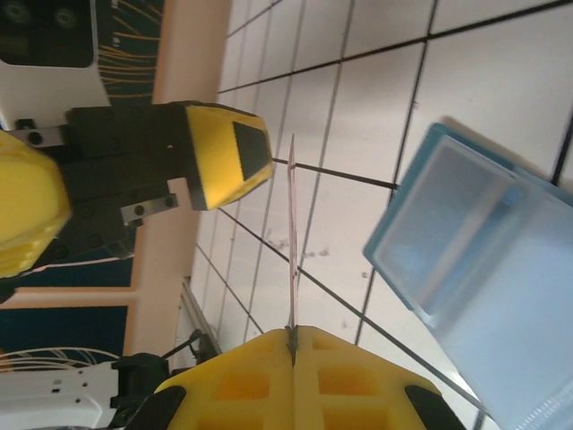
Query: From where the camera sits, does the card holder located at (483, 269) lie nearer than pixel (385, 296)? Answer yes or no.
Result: yes
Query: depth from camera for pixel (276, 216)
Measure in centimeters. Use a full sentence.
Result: From the lens, pixel (276, 216) is about 40.9 centimetres away.
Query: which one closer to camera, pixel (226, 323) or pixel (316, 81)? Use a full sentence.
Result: The nearer to the camera, of pixel (226, 323) and pixel (316, 81), is pixel (316, 81).
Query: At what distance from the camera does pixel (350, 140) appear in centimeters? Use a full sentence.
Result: From the lens, pixel (350, 140) is about 29.7 centimetres away.
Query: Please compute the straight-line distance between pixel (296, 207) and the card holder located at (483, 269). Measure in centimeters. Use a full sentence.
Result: As the crow flies, pixel (296, 207) to the card holder located at (483, 269) is 21.4 centimetres.
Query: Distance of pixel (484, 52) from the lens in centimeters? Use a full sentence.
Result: The distance between the lens and pixel (484, 52) is 19.5 centimetres.
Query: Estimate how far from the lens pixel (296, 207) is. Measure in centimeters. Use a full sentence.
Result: From the viewpoint of this photo, pixel (296, 207) is 36.9 centimetres away.
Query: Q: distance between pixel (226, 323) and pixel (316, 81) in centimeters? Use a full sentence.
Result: As the crow flies, pixel (226, 323) to pixel (316, 81) is 36.2 centimetres.
